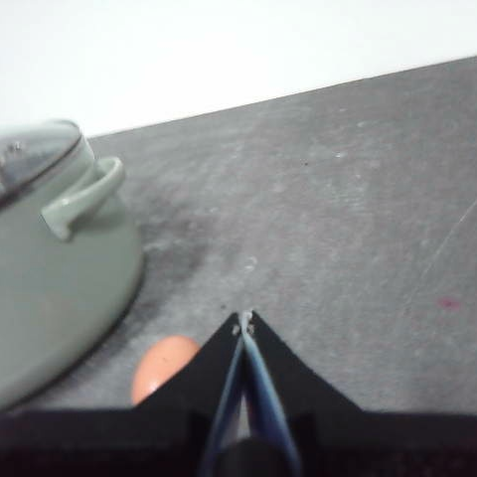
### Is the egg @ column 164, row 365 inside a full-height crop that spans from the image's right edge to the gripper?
no

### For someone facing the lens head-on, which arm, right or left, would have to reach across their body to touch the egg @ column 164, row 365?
left

